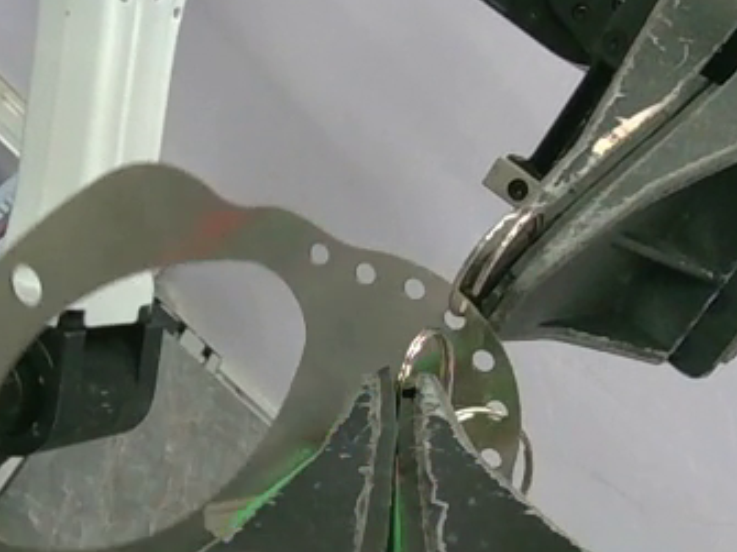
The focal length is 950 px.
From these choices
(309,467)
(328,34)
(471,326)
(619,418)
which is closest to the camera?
(309,467)

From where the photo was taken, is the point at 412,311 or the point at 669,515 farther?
the point at 669,515

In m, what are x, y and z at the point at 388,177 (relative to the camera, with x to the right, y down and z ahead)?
(0.016, -0.077, 0.742)

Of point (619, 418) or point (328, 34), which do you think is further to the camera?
point (619, 418)

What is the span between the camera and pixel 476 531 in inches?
3.32

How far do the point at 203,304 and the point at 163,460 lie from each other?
7.24 inches

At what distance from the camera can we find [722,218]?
21.6 cm

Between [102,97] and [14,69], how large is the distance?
1.185 feet

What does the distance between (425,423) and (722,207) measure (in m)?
0.127

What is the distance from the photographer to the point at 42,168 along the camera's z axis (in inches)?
17.16

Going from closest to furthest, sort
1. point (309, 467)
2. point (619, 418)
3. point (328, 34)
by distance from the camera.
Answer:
point (309, 467), point (328, 34), point (619, 418)

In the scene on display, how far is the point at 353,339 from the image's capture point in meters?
0.167

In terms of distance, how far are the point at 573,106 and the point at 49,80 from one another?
273 mm

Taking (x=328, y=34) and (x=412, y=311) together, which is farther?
(x=328, y=34)

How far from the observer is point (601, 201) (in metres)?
0.178

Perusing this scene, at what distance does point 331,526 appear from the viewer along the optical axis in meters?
0.087

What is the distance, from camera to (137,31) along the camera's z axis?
1.415 ft

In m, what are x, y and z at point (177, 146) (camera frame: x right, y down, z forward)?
(-0.150, -0.102, 0.758)

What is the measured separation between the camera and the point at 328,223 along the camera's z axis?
0.767 meters

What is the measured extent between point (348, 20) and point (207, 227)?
21.24 inches

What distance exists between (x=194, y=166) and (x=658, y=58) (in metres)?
0.599

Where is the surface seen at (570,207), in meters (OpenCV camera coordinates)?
(0.038, -0.013, 0.177)

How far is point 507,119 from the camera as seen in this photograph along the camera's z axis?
70.4 centimetres
